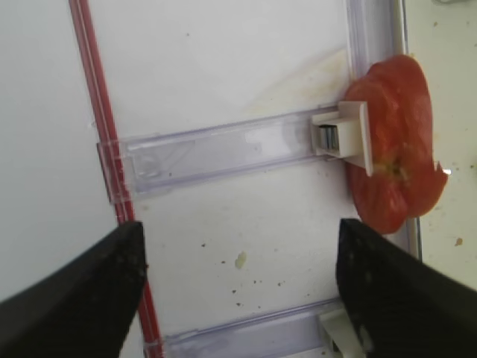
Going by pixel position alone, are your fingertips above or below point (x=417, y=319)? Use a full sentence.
In the picture, the fingertips are above point (x=417, y=319).
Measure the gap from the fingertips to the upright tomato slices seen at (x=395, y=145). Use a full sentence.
The straight-line distance between the gripper tips and the upright tomato slices seen at (x=395, y=145) is 4 inches.
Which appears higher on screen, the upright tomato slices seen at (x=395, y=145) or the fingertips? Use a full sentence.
In the camera image, the upright tomato slices seen at (x=395, y=145) appears higher than the fingertips.
